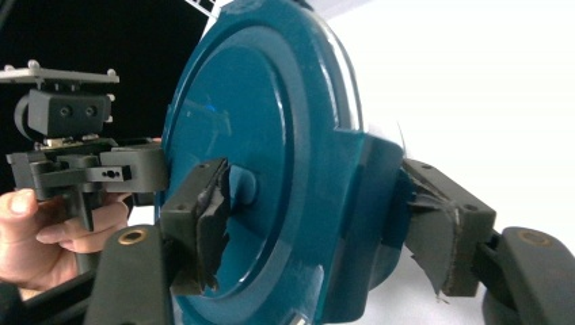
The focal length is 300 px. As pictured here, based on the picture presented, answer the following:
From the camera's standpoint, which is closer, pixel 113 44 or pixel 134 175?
pixel 134 175

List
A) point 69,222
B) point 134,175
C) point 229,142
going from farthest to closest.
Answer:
1. point 69,222
2. point 134,175
3. point 229,142

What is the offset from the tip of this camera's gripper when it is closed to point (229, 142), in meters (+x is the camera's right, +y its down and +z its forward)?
(-0.034, -0.015, 0.019)

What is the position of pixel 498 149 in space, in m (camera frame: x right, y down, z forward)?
(0.086, -0.005, 0.119)

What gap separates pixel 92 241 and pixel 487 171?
267 mm

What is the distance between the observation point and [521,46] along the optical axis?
124 millimetres

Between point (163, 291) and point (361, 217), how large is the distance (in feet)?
0.15

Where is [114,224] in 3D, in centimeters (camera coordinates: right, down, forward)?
(-14.1, 5.1, 24.0)

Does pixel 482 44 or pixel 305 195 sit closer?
pixel 305 195

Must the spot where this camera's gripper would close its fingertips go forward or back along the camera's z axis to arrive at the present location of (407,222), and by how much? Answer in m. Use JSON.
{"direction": "back", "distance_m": 0.026}

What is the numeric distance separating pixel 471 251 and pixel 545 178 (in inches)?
2.52

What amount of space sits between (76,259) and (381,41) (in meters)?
0.28

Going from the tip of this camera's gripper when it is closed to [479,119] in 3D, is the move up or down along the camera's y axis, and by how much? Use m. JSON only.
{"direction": "up", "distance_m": 0.025}

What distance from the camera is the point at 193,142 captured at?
17.7cm

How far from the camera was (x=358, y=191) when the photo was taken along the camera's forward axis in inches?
2.75

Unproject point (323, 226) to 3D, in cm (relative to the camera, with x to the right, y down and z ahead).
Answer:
(0.9, 1.6, 7.4)

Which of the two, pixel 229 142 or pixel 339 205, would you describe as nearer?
pixel 339 205

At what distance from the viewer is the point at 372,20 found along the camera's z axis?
19.8 centimetres

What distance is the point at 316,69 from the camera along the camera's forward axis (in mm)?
82

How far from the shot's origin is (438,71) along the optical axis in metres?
0.15

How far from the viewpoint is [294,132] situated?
89 mm

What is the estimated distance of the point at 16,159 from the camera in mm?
203

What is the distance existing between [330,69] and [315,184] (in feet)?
0.10

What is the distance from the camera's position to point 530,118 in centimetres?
11.3

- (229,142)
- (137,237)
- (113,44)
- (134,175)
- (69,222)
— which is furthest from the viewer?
(113,44)

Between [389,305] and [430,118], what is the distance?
9.0 cm

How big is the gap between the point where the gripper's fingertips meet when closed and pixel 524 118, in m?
0.09
